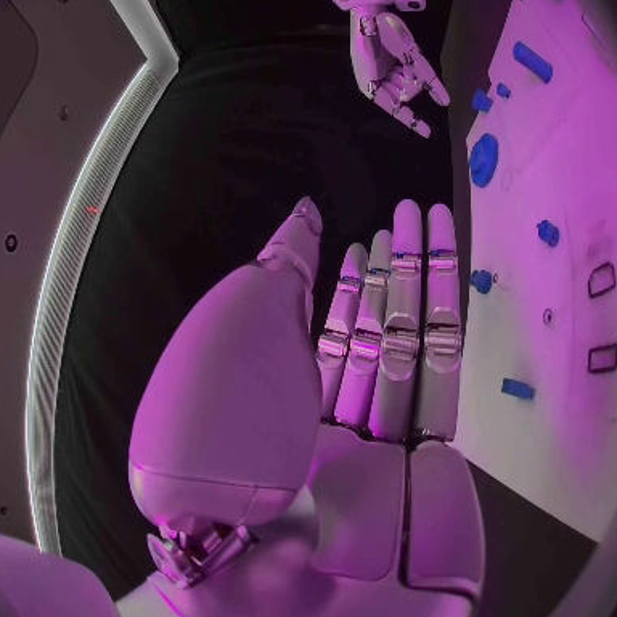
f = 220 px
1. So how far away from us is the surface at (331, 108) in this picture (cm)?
Approx. 71.6 centimeters
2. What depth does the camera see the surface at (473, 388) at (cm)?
Approx. 19.9 centimeters
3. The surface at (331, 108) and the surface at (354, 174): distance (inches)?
Approx. 11.5 inches
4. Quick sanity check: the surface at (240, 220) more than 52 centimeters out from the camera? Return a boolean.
True
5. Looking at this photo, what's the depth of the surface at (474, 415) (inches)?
Approx. 7.2 inches
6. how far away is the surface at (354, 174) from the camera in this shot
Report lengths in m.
Approx. 0.650 meters
